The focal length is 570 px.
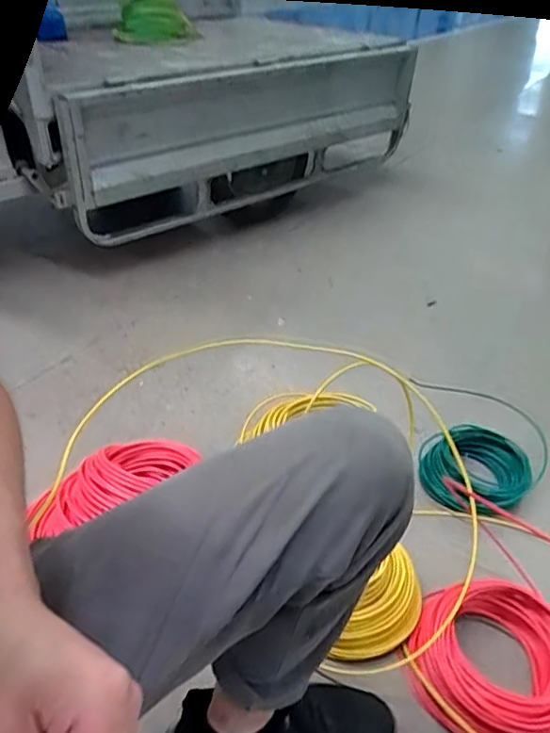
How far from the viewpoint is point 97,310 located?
52.53 inches

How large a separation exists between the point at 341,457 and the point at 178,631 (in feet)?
0.570

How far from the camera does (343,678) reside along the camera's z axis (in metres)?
0.765

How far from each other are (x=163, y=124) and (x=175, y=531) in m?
1.294

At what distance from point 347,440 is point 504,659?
58.5cm

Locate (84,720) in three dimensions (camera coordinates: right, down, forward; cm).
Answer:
(-7.7, 14.2, 23.0)

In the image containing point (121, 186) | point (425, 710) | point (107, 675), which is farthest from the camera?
point (121, 186)

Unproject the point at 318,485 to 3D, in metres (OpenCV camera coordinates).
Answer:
(0.030, 0.082, 0.392)

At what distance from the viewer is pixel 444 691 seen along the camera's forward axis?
28.53 inches

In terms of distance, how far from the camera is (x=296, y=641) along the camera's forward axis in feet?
1.634

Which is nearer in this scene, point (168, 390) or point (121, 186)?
point (168, 390)

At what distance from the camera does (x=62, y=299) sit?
1.358 metres

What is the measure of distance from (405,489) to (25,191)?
1340mm

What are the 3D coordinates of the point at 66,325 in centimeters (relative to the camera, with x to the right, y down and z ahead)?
(-48.3, -9.5, 132.1)

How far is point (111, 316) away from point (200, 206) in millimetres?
442

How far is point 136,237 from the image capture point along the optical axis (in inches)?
61.55

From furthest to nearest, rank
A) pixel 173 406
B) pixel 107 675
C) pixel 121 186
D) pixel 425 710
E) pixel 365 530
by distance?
1. pixel 121 186
2. pixel 173 406
3. pixel 425 710
4. pixel 365 530
5. pixel 107 675

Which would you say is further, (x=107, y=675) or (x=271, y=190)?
(x=271, y=190)

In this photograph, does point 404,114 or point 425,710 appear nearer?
point 425,710

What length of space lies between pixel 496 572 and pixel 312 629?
1.673 ft

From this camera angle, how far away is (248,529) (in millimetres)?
408

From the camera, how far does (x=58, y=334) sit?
130.8 cm

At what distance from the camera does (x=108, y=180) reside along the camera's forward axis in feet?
4.540
